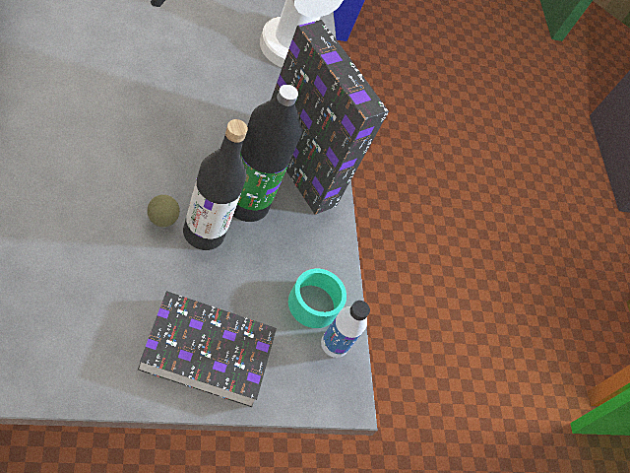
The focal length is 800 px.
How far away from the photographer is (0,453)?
1.982 meters

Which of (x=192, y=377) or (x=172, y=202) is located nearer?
(x=192, y=377)

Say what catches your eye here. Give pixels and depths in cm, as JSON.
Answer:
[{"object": "ball", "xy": [163, 210], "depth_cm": 136.2}, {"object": "bottle", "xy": [217, 191], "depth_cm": 125.4}]

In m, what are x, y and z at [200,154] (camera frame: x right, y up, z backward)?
(-0.218, 0.156, -1.511)

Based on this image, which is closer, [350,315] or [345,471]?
[350,315]

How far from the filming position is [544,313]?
269.7 centimetres

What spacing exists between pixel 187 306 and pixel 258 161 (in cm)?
26.6

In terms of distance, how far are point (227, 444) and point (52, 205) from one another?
102.8 cm

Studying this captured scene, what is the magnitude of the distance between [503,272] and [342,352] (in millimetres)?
1513

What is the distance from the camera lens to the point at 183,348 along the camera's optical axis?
126.1 centimetres

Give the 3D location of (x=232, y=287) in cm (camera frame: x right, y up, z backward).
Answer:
(-14.3, -8.8, -138.3)

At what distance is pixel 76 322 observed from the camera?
126.9 centimetres

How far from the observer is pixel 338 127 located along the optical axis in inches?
53.11

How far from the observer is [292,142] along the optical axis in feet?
4.209

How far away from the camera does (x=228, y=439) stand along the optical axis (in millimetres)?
2167

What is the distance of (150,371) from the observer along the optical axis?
49.50 inches

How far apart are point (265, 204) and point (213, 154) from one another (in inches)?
8.18

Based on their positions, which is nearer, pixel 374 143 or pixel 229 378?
pixel 229 378
